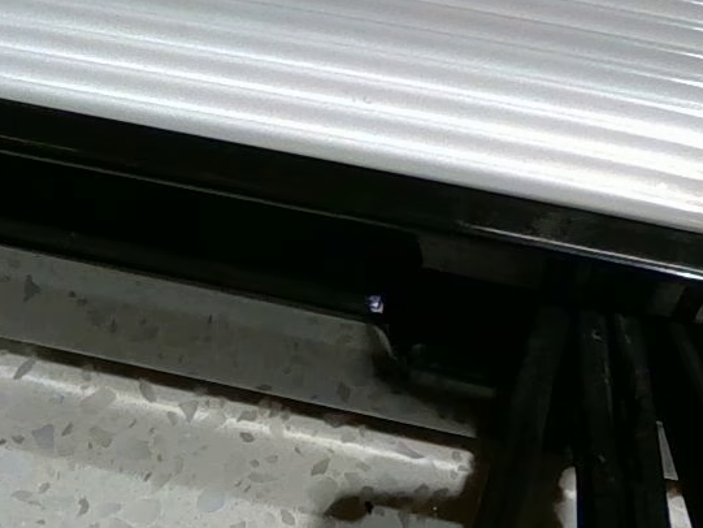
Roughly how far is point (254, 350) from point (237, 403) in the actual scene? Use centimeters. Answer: 3.3 cm.
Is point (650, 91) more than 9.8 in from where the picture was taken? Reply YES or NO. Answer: NO.
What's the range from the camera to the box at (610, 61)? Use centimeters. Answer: 11.3 cm.
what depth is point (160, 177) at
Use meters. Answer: 0.110 m.
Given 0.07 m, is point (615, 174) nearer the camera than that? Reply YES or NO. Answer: NO.
